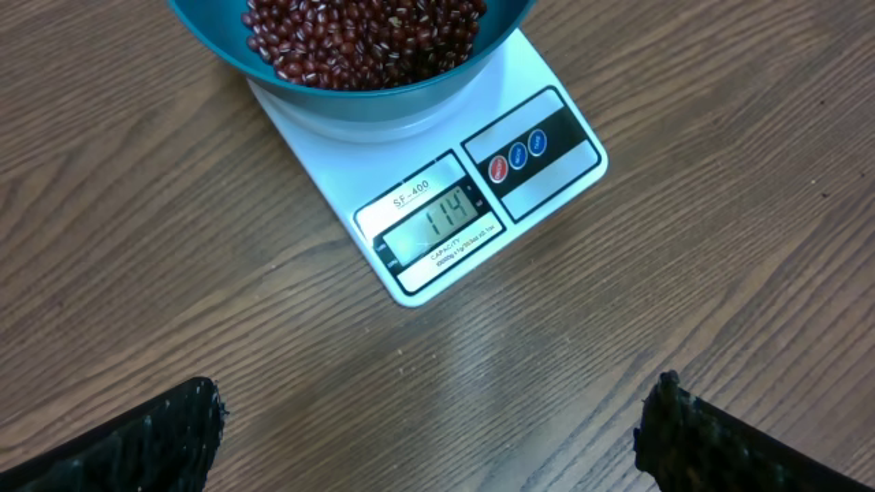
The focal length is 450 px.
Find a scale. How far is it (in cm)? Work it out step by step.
Position in the image: (442, 179)
Edges: (328, 200), (539, 56)
Size in pixels = √((539 − 328)² + (200 − 56)²) = 255 px
True size ≈ 15.0 cm
Depth = focal length × true size ÷ size in pixels = 450 × 15.0 ÷ 255 = 26.5 cm
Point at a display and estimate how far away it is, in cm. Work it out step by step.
Position in the image: (424, 231)
Edges: (394, 252), (468, 199)
Size in pixels = √((468 − 394)² + (252 − 199)²) = 91 px
True size ≈ 5.1 cm
Depth = focal length × true size ÷ size in pixels = 450 × 5.1 ÷ 91 = 25.2 cm
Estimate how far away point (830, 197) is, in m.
0.287
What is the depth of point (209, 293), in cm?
25.0
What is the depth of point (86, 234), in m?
0.251
